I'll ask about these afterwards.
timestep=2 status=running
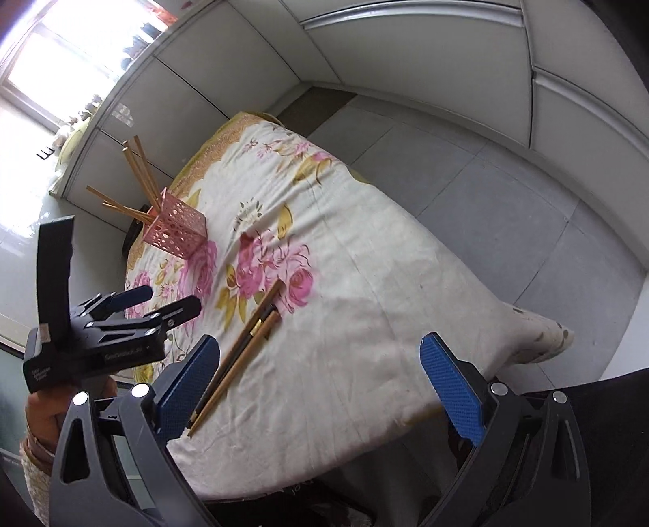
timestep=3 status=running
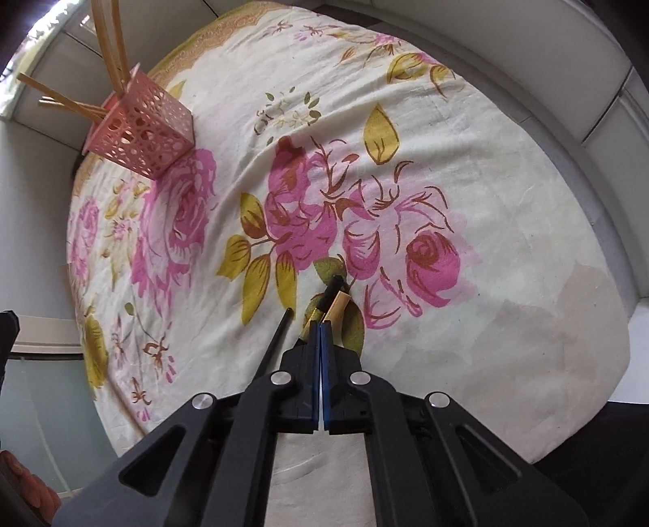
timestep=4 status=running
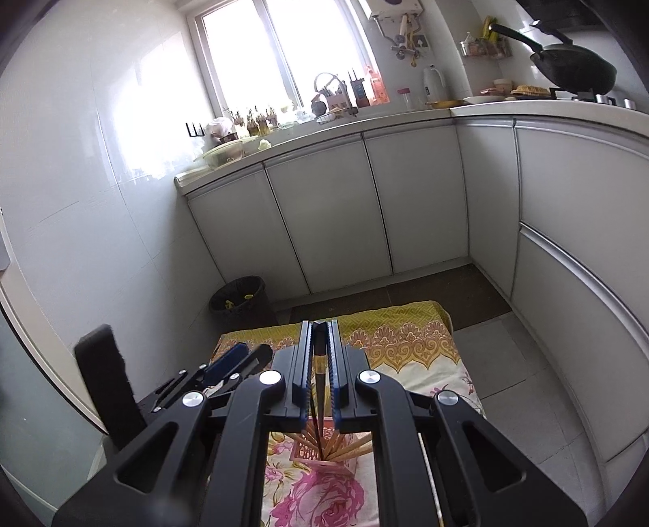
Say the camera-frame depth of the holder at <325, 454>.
28.4 cm
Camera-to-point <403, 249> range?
108.2 cm
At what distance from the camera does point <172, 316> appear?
77.6 cm
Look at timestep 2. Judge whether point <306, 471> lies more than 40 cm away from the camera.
no
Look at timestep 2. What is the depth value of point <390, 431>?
15.8 cm
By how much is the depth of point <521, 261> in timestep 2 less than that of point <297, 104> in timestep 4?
93.8 cm
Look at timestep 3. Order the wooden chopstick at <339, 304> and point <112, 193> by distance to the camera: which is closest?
the wooden chopstick at <339, 304>
